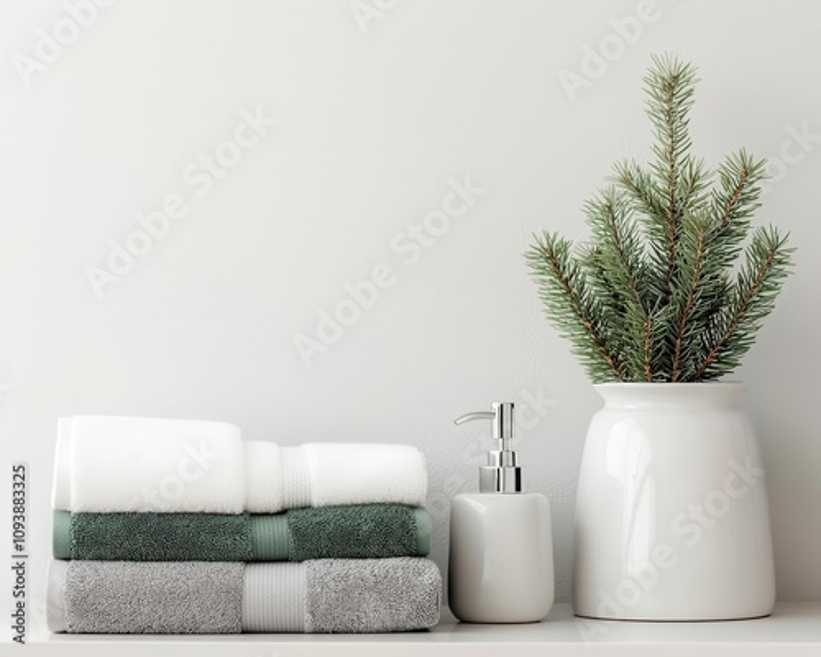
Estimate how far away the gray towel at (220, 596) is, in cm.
147.8
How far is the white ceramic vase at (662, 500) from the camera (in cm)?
155.9
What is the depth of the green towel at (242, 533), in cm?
150.3
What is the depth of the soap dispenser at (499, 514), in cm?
154.7
